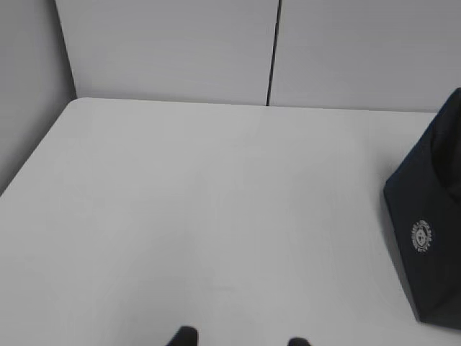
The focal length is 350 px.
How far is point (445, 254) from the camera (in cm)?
31.9
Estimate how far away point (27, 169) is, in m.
0.451
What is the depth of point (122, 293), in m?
0.344
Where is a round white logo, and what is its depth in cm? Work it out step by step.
Position in the image: (421, 233)
Edge pixels: (421, 220), (421, 251)
Size in pixels = 251 - 220 = 31 px
Real size ~ 3.1 cm
Depth = focal length * real size / size in pixels = 350 * 3.1 / 31 = 35.0 cm
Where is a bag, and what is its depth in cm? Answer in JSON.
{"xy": [423, 190], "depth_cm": 36.6}
